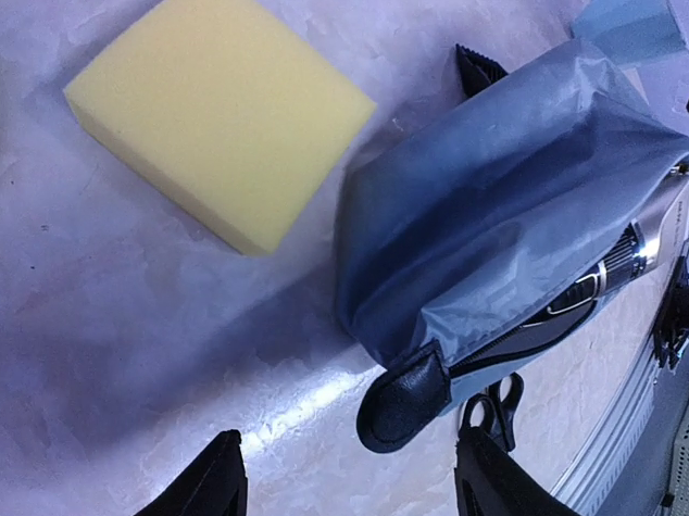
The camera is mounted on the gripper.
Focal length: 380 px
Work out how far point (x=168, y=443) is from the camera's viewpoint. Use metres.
Its depth is about 0.122 metres.
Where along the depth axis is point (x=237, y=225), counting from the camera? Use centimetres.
That's 10.9 centimetres.
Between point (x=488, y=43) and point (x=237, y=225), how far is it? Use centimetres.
About 21.7 centimetres, straight-line.
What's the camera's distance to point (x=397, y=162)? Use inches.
Its depth is about 5.9 inches.
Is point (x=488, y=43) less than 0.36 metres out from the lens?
Yes.
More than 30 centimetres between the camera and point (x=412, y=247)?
No.
